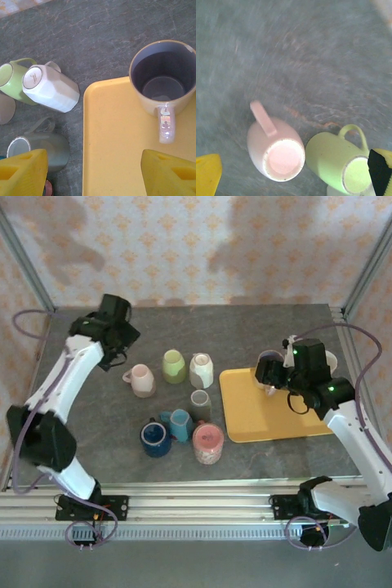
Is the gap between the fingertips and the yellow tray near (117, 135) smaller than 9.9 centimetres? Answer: no
